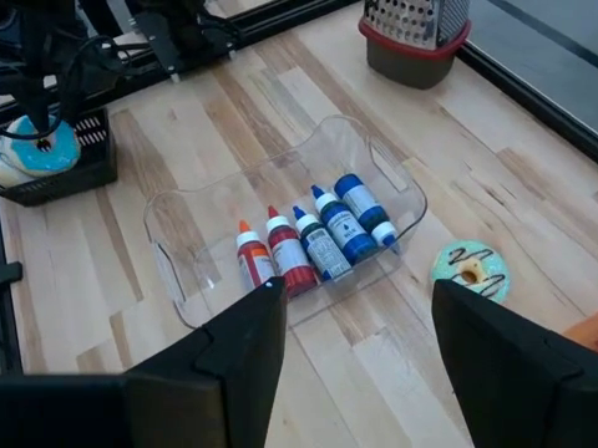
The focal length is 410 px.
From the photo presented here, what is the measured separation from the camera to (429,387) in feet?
1.294

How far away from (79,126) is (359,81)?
0.431m

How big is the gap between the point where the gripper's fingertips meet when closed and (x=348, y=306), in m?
0.352

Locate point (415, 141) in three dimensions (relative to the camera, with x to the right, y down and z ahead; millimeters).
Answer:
(168, -119, 571)

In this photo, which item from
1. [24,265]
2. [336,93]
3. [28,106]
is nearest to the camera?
[28,106]

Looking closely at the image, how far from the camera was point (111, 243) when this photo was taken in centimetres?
53.8

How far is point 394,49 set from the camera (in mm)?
578

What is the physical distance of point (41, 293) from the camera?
0.511 metres

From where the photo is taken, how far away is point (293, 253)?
1.475 ft

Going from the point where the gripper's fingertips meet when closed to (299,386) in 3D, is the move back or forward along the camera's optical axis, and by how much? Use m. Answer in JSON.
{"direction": "forward", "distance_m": 0.304}

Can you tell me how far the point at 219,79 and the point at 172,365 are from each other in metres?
0.698

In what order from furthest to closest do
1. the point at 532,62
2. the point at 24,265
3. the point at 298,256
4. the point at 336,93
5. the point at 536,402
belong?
the point at 532,62, the point at 336,93, the point at 24,265, the point at 298,256, the point at 536,402

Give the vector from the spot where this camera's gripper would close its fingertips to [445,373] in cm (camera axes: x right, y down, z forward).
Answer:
(13.2, 13.4, 29.1)

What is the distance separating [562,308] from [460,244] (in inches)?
5.05

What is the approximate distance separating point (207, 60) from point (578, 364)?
74.9cm

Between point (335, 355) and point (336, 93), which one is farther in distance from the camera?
point (336, 93)

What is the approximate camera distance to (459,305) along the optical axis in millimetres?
85

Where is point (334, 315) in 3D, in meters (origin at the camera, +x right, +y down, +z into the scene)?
(0.040, 0.102, 0.447)

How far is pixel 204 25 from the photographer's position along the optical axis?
2.304ft

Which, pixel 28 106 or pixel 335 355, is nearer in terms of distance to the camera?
pixel 335 355

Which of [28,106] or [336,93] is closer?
[28,106]

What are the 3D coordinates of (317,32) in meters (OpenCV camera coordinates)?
(0.034, -0.352, 0.739)

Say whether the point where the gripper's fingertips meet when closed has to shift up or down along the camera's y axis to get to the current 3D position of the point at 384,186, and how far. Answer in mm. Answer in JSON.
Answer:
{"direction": "up", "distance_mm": 62}

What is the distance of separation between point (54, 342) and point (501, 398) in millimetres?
522

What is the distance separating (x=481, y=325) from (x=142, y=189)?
572 mm

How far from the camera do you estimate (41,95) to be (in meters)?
0.491

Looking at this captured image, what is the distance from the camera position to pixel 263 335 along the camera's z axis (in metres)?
0.081
